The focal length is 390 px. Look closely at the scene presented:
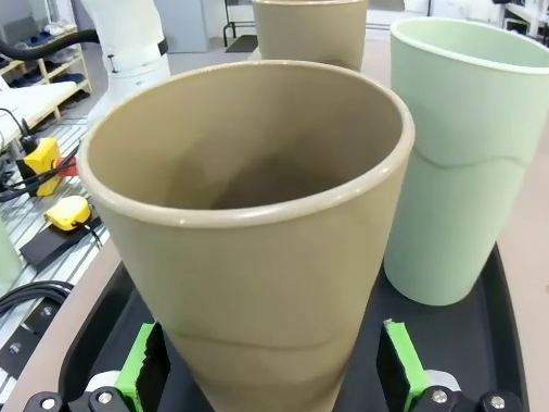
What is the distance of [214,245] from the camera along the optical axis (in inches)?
2.75

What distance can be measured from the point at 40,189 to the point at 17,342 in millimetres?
328

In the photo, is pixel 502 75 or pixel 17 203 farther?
pixel 17 203

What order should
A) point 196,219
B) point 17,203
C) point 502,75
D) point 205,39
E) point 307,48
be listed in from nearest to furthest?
point 196,219 < point 502,75 < point 307,48 < point 17,203 < point 205,39

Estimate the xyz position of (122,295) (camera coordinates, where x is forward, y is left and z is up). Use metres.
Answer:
(0.248, 0.104, -0.060)

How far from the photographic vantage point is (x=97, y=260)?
0.283 meters

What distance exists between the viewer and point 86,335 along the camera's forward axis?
21.4 cm

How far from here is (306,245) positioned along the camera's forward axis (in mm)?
73

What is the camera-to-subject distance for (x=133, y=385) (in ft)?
0.321

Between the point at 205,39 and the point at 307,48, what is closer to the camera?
the point at 307,48

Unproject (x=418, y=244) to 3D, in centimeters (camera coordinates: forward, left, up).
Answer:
(20.8, -8.0, -2.1)

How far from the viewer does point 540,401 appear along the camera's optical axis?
171 millimetres

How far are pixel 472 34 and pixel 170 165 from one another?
17.9 cm

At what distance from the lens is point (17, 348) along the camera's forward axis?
36.1 centimetres

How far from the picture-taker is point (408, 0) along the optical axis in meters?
3.368

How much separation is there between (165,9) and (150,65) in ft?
11.549

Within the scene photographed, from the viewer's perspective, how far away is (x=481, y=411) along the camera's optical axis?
0.082 meters

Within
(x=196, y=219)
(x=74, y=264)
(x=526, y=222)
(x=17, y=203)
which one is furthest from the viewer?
(x=17, y=203)

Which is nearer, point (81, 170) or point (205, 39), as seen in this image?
point (81, 170)

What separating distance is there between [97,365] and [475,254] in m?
0.234

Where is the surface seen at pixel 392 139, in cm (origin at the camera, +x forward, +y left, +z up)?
(9.6, -3.0, 1.7)

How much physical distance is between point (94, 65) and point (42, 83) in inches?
44.49
